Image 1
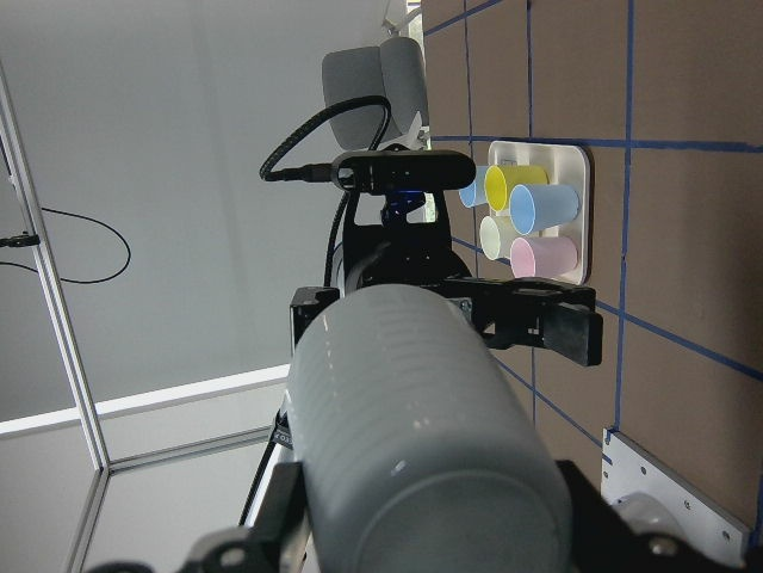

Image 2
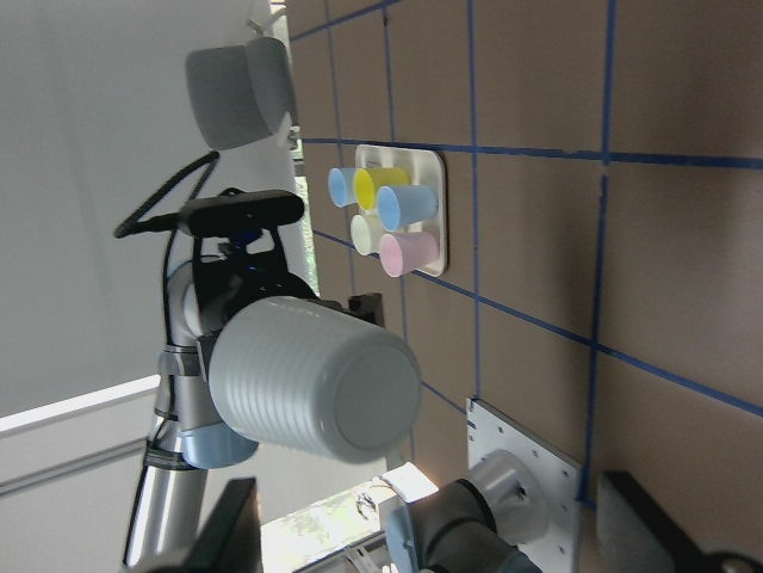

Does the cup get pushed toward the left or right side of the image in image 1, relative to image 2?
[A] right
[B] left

A

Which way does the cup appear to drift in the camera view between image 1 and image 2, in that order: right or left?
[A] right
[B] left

B

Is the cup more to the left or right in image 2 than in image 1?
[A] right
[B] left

B

